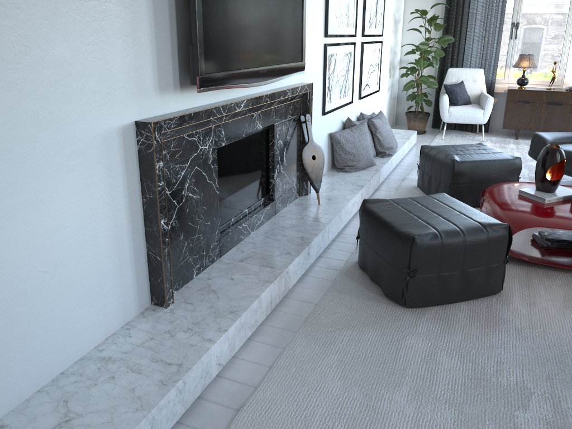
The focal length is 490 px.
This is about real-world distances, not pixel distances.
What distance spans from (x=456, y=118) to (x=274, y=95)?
3.85 m

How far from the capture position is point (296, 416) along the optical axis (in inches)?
65.3

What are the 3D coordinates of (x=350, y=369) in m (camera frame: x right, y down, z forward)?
(0.25, 0.67, 1.90)

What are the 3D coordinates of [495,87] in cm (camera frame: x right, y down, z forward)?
(269, -138, 635)

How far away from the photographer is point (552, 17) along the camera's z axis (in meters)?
5.98

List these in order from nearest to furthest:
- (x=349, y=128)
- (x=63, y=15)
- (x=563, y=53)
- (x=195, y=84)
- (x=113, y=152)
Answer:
(x=63, y=15), (x=113, y=152), (x=195, y=84), (x=349, y=128), (x=563, y=53)

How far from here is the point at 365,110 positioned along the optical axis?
498 centimetres

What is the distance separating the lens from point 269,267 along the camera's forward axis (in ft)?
7.84

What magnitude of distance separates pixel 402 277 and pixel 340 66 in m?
2.20

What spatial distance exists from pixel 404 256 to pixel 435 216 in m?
0.32

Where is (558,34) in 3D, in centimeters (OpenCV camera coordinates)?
(331, -194, 600)

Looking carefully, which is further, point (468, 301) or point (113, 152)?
point (468, 301)

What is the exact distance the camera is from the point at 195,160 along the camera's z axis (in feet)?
7.09

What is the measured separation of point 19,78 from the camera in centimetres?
136

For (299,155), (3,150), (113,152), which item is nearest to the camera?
(3,150)

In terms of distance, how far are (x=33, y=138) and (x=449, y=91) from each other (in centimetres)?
549

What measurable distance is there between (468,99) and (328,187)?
3.33 m

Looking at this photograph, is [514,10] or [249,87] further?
[514,10]

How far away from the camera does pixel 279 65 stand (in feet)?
8.64

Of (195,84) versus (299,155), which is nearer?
(195,84)

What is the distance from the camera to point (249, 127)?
260 cm

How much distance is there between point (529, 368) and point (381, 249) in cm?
81

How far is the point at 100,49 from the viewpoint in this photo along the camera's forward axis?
5.32 feet
